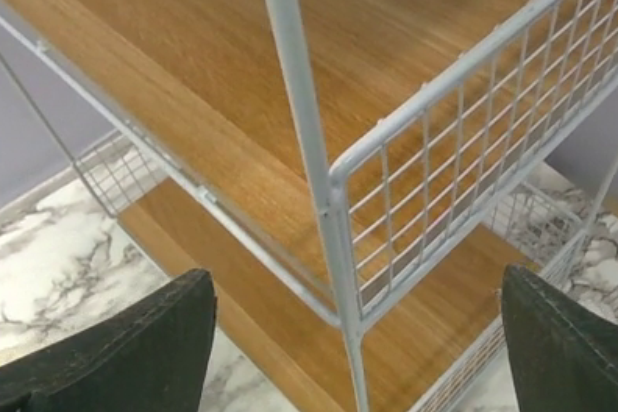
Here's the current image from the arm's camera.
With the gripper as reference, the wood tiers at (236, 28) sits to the left.
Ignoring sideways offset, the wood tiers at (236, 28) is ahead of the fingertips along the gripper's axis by 0.132 metres.
